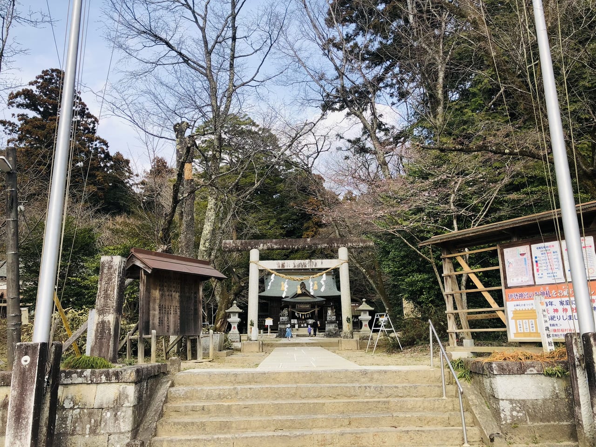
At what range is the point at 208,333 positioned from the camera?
12.2m

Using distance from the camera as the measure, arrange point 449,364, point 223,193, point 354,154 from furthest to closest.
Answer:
point 354,154 > point 223,193 > point 449,364

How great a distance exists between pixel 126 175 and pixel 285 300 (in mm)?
13932

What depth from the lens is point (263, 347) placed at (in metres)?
14.9

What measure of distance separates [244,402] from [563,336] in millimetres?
4560

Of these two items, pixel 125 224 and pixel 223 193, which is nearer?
pixel 223 193

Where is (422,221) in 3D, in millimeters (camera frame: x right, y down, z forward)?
(3713, -62, 12531)

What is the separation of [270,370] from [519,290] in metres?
4.12

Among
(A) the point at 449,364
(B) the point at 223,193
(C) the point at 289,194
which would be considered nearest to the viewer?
(A) the point at 449,364

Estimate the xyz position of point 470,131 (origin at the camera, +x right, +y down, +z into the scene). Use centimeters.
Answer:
(474, -253, 1155)

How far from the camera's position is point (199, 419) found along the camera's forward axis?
17.2 feet

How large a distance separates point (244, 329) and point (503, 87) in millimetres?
27283

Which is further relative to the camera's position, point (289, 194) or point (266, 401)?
point (289, 194)

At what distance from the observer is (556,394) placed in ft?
16.6

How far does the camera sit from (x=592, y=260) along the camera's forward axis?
5949mm

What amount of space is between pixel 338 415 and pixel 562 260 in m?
3.45

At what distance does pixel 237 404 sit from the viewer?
216 inches

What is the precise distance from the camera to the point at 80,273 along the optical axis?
54.2 ft

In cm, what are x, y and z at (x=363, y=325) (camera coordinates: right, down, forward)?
(271, 424, 1742)

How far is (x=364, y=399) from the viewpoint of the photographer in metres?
5.67

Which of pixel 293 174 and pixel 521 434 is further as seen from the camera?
pixel 293 174

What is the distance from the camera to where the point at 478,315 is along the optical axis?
8328 millimetres

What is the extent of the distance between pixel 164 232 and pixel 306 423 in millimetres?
6148
